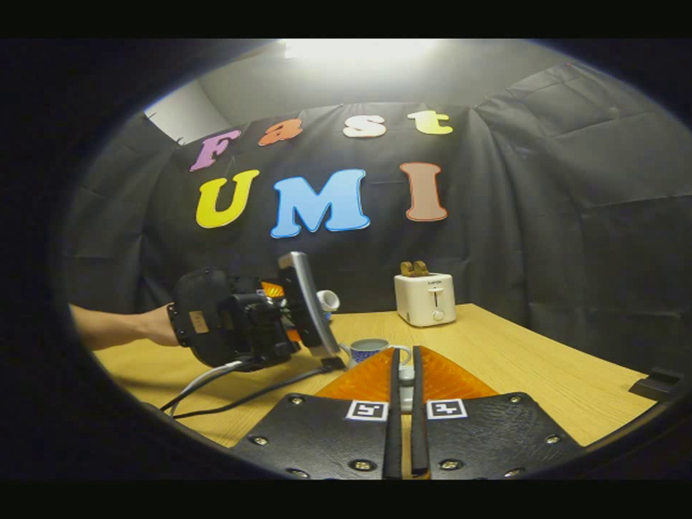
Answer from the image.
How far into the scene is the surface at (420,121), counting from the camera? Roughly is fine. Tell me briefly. Somewhere near 85 cm.
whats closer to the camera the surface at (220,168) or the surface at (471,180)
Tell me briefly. That's the surface at (471,180).
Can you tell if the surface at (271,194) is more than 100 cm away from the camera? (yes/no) no
